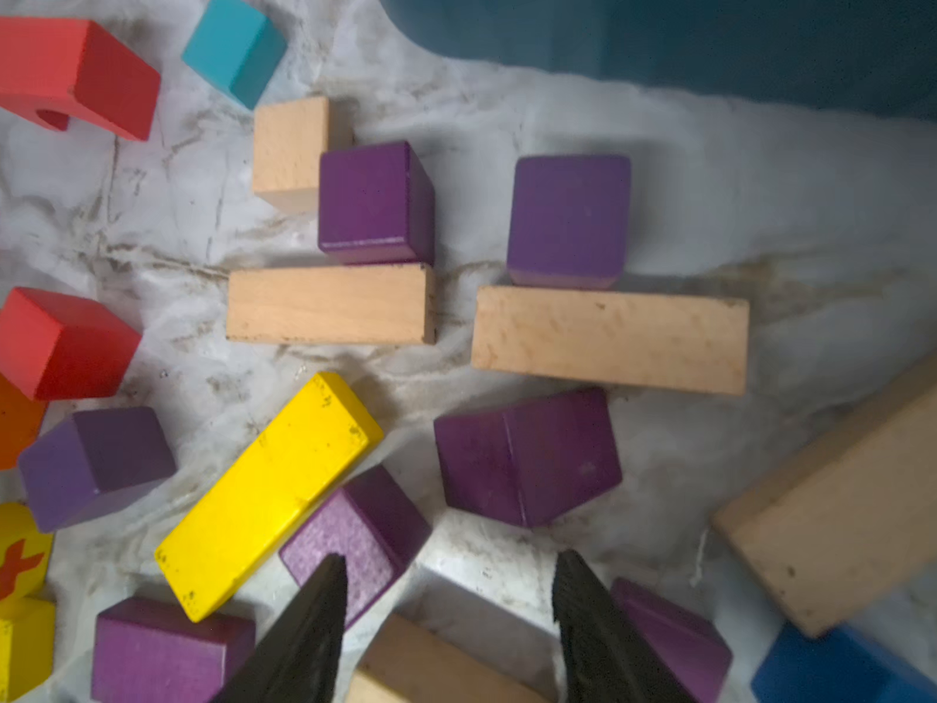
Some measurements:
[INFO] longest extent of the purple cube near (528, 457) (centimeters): 5.4
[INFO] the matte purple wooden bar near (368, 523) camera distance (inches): 4.4
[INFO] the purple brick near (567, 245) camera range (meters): 0.101
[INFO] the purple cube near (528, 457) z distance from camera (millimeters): 106
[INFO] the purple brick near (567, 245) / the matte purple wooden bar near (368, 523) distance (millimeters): 89
